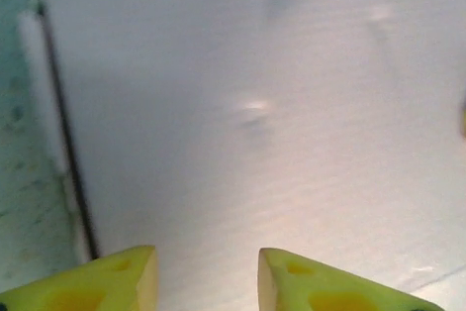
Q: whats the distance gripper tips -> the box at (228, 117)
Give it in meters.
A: 0.053 m
